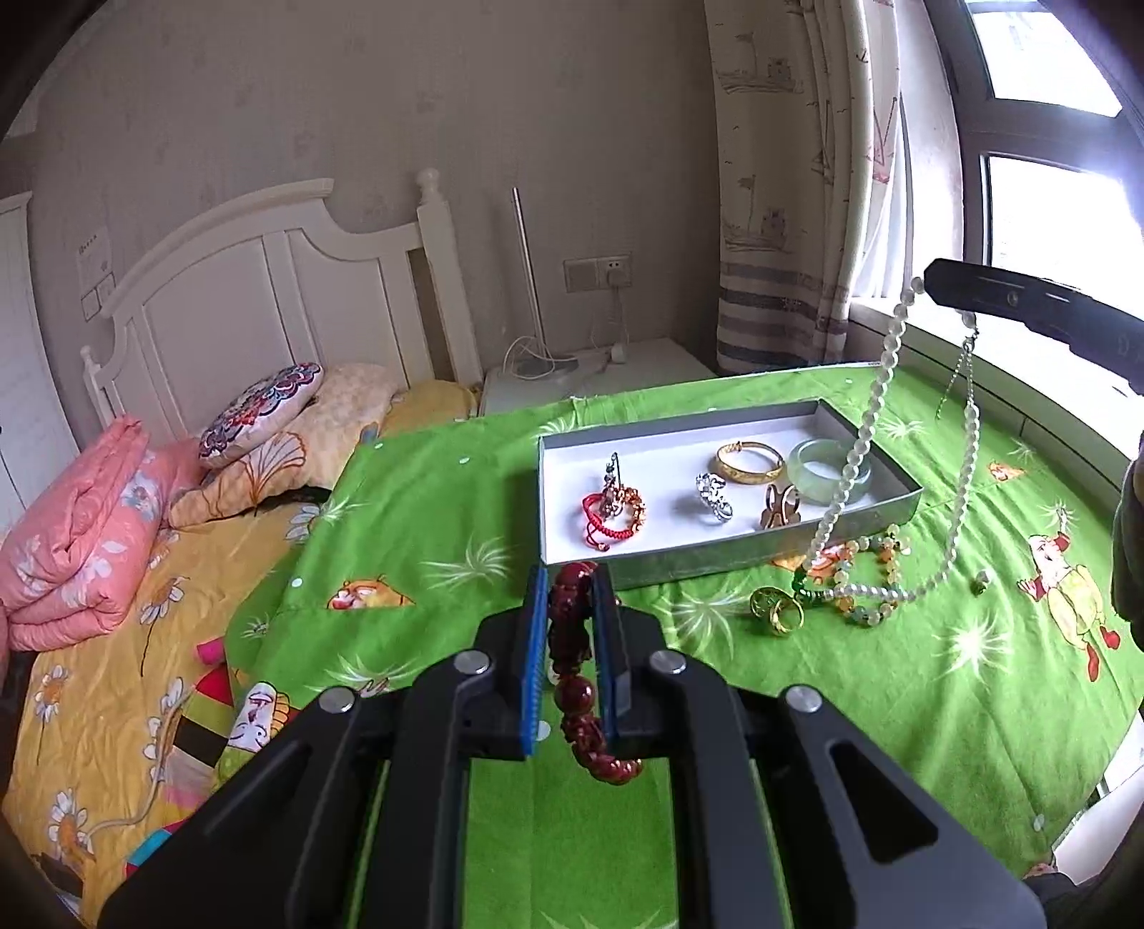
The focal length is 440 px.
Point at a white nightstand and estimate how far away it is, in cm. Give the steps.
Location: (657, 362)
Edge pixels: (483, 391), (693, 357)
Size in pixels = √((693 - 483)² + (391 - 357)²) = 213 px
True size ≈ 52.2 cm
Depth = focal length · true size / size in pixels = 440 · 52.2 / 213 = 107.8 cm
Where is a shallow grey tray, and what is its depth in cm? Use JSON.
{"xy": [677, 514], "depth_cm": 33.5}
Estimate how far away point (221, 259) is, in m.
0.846
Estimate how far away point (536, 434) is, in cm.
47.3
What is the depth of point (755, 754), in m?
0.063
